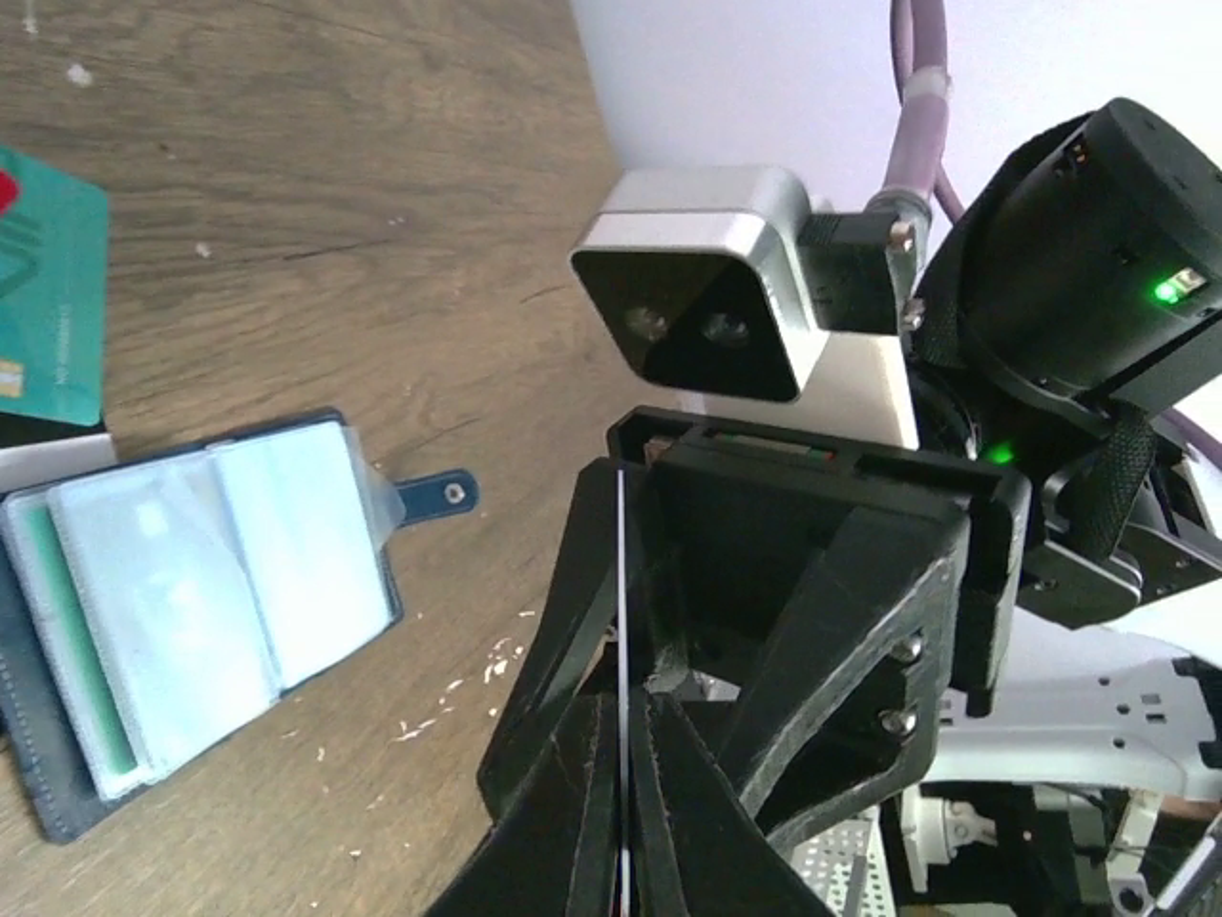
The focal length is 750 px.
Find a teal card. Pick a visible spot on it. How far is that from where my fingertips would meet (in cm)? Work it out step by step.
Where the fingertips would meet: pixel (623, 737), depth: about 9.5 cm
Teal card: pixel (52, 228), depth: about 24.2 cm
Forward = object depth - fingertip depth = 24.2 - 9.5 = 14.7 cm
Right of the fingertips: about -18.6 cm
Down from the fingertips: about -11.2 cm
Distance = sqrt(forward^2 + right^2 + down^2) = sqrt(14.7^2 + (-18.6)^2 + (-11.2)^2) = 26.2 cm
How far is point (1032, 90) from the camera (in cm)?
60.3
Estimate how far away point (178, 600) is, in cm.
24.4
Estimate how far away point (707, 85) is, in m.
0.69
